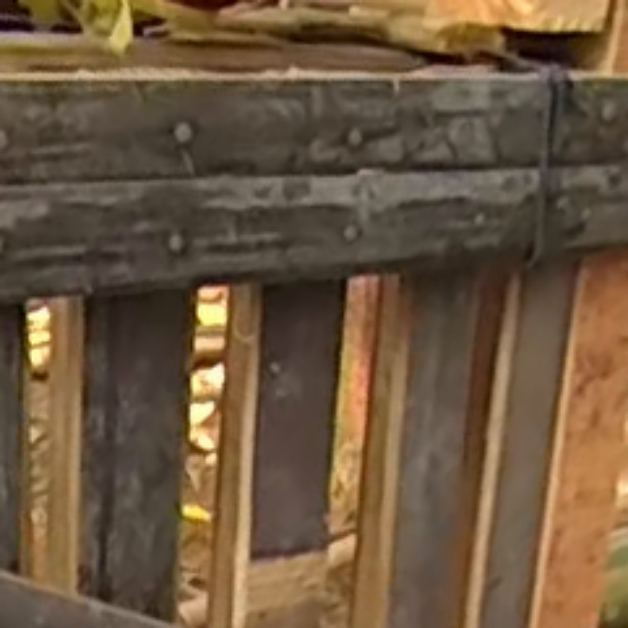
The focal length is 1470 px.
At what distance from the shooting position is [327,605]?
413 millimetres

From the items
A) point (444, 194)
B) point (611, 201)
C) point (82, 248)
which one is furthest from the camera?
point (611, 201)

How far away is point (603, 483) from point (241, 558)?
14.3 cm

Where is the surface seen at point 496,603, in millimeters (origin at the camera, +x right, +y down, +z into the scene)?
(59, 93, 471)

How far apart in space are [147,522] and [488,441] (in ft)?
0.42

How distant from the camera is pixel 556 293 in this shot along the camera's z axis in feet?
1.49

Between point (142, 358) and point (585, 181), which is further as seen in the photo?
point (585, 181)

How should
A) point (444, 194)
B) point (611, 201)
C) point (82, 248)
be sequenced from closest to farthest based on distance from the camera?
point (82, 248) < point (444, 194) < point (611, 201)

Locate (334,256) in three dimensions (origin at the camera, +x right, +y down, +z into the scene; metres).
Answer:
(0.005, -0.015, 0.382)

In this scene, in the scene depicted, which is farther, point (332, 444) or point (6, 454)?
point (332, 444)

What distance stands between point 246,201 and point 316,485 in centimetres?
9.0

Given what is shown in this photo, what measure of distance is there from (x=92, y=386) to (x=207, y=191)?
55mm

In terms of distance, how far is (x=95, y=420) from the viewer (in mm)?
358

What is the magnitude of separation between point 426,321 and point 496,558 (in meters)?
0.10

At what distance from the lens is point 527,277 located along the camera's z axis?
0.44 meters

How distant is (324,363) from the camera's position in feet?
1.32

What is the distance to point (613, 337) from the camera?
0.48 meters

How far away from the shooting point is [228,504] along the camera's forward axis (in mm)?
398

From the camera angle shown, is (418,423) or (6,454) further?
(418,423)

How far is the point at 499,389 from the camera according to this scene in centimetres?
45.2

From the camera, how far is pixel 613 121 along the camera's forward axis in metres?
0.44

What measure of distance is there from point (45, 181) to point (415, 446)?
6.03 inches

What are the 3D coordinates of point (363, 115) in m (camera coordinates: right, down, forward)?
(0.012, -0.050, 0.379)
